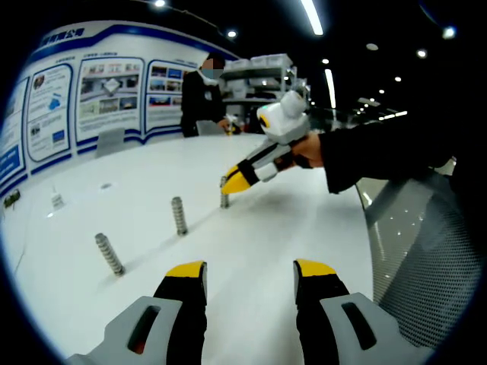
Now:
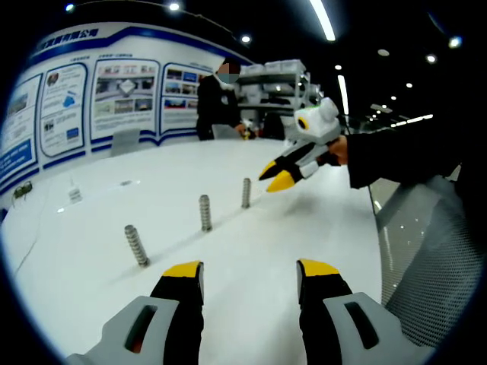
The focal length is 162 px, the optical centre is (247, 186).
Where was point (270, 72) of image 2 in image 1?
[256, 67]
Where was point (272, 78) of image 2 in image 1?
[258, 73]
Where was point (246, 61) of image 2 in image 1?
[232, 56]
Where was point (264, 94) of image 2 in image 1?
[250, 89]
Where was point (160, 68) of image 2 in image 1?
[145, 66]
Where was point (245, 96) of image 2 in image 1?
[230, 92]
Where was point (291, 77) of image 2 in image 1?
[276, 71]
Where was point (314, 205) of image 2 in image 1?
[299, 202]
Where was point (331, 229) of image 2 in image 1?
[317, 228]
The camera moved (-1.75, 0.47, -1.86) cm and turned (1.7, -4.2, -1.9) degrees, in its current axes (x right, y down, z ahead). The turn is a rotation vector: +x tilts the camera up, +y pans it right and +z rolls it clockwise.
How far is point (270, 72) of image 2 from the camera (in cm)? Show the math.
In image 1: (256, 67)
Lens distortion: too large to triangulate
Depth by eye ≈ 210.7 cm
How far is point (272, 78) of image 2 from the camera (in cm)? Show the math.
In image 1: (258, 73)
Lens distortion: too large to triangulate
Depth by eye ≈ 230.5 cm
